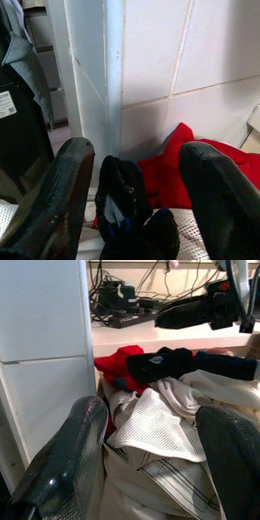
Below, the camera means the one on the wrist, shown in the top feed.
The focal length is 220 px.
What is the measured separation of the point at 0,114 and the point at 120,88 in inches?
11.78

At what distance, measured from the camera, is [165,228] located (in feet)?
0.45

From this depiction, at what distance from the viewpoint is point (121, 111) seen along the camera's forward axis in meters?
0.22

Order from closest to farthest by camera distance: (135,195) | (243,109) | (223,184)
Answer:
1. (223,184)
2. (135,195)
3. (243,109)

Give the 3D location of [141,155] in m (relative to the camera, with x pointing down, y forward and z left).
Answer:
(0.034, 0.289, -0.014)

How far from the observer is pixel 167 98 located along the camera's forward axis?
23.9 centimetres

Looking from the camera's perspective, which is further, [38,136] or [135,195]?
[38,136]

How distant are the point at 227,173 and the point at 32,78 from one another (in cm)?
41.8

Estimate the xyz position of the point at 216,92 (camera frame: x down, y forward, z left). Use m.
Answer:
(-0.046, 0.270, -0.106)

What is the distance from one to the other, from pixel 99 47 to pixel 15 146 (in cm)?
36.3

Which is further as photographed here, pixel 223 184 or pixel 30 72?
pixel 30 72

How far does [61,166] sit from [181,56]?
0.574 feet

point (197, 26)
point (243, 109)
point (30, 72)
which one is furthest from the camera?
point (30, 72)

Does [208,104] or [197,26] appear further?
[208,104]

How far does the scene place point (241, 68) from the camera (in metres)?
0.26

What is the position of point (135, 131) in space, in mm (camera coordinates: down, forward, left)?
(2, 254, -5)

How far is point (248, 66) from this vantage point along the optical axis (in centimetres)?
26.2

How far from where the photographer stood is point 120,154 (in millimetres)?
269

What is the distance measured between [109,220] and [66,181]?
0.10 m

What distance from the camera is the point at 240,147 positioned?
409 millimetres

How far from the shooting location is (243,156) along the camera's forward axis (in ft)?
0.77

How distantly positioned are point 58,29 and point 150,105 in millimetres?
159

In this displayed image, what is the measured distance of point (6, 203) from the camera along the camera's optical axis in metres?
0.20
